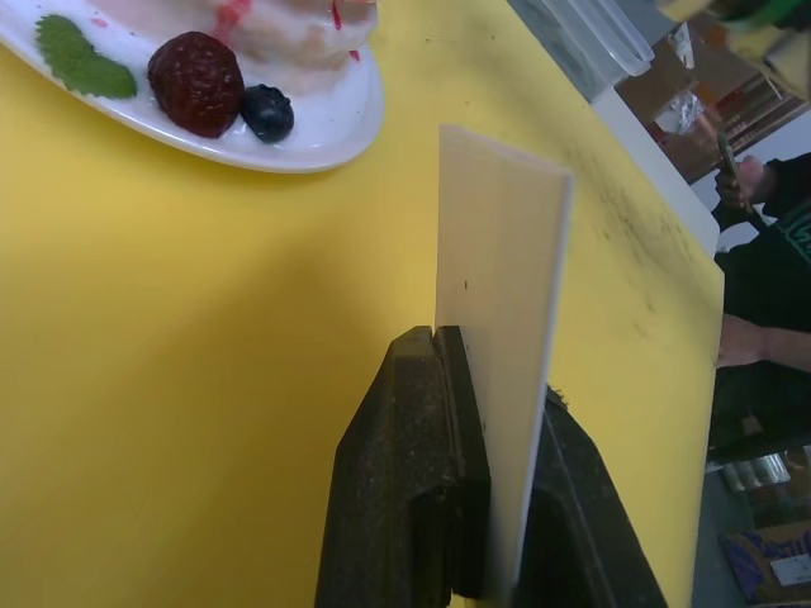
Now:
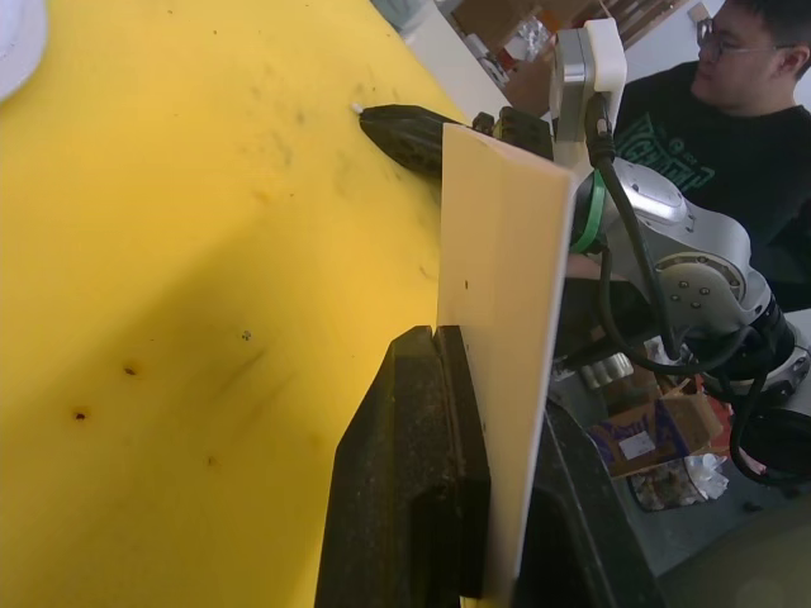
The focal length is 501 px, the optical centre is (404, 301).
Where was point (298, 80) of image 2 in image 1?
[523, 144]
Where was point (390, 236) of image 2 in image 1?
[607, 291]
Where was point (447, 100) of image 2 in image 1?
[636, 168]
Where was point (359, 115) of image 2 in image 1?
hidden
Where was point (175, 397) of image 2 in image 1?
hidden
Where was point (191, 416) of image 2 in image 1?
hidden
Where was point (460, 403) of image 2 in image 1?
on the gripper
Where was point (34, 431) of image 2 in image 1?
hidden
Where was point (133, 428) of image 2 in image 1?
hidden
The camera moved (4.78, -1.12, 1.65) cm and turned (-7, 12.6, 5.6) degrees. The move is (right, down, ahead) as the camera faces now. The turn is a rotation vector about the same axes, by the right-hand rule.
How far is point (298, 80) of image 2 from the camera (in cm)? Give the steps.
In image 1: (523, 144)
Lens distortion: small
Corrected for the turn = (523, 144) rotated by (7, -12.6, -5.6) degrees = (394, 73)
Disparity in x = 394 - 298 = 96 px
Pixels from centre = 394 - 404 = -10 px
Depth = (focal length * move right - pixels from centre * move ahead) / disparity = (501 * 4.78 - (-10) * 1.65) / 96 = (2394.78 - (-16.5)) / 96 = 2411.28 / 96 = 25.1 cm
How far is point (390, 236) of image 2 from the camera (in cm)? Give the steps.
In image 1: (607, 291)
Lens distortion: small
Corrected for the turn = (607, 291) rotated by (7, -12.6, -5.6) degrees = (484, 218)
Disparity in x = 484 - 390 = 94 px
Pixels from centre = 484 - 404 = 80 px
Depth = (focal length * move right - pixels from centre * move ahead) / disparity = (501 * 4.78 - 80 * 1.65) / 94 = (2394.78 - 132) / 94 = 2262.78 / 94 = 24.1 cm
